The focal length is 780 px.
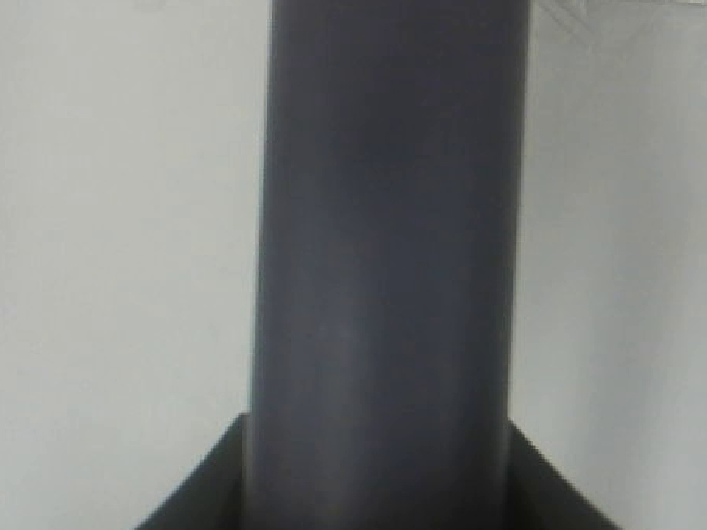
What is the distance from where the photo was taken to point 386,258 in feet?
0.262

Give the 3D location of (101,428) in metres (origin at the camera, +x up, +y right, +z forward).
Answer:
(-0.080, -0.124, 0.387)

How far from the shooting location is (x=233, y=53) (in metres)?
0.379

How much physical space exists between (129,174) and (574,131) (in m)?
0.215

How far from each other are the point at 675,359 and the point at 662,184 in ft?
0.269

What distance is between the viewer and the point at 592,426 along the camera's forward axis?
14.38 inches

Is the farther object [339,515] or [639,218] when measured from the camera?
[639,218]

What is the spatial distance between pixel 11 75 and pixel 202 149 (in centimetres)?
10.1

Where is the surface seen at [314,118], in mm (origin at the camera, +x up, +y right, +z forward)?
(15, -4, 81)

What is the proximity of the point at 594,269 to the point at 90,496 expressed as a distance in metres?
0.269

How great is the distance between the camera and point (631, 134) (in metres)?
0.362

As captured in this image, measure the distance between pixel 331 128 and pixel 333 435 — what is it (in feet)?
0.105

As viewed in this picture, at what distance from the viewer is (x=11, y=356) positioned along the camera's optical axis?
39.1 cm

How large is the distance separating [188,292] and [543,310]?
17.1cm

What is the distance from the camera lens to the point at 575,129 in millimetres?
365

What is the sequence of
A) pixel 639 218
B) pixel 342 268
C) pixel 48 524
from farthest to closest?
pixel 48 524, pixel 639 218, pixel 342 268

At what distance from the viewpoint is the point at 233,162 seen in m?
0.379

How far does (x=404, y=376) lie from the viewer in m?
0.081

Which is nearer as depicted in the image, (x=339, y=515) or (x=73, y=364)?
(x=339, y=515)

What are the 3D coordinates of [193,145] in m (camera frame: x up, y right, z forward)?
(0.058, -0.078, 0.380)

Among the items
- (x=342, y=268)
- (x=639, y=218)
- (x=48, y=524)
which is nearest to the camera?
(x=342, y=268)

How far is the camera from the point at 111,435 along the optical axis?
1.270 ft
